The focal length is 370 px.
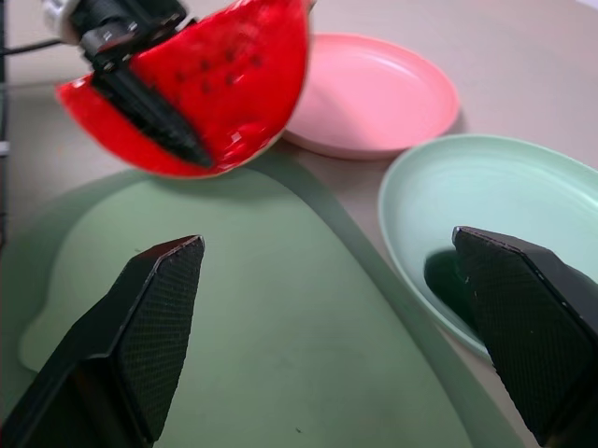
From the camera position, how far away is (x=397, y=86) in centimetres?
35.1

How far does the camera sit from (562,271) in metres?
0.068

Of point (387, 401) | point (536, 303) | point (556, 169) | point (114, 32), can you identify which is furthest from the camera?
point (556, 169)

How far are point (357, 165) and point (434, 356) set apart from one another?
0.470 feet

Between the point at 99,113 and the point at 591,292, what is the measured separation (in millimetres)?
230

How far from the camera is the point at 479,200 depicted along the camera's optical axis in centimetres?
25.7

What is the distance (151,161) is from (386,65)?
265mm

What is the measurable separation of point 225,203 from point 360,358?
0.418 feet

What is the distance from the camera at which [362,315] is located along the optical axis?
0.641ft

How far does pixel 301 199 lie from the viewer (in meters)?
0.247

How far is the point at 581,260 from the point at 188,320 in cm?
25.1

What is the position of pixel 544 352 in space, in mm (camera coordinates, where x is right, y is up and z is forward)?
(45, -23, 65)

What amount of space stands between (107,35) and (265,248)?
0.155 metres

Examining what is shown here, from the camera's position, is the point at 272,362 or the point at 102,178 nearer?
the point at 272,362

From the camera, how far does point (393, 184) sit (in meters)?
0.248

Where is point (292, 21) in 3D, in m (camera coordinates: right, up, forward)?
(-0.001, 0.105, 0.191)

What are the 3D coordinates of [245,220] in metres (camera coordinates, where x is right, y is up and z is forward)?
(-0.031, 0.002, 0.234)

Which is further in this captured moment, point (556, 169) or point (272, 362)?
point (556, 169)

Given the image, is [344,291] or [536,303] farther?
[344,291]

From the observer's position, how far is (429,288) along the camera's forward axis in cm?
20.5

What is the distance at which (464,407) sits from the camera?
0.551 feet

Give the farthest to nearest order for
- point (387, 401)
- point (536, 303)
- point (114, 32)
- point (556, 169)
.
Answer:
1. point (556, 169)
2. point (114, 32)
3. point (387, 401)
4. point (536, 303)

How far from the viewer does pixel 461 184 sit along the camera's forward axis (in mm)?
265
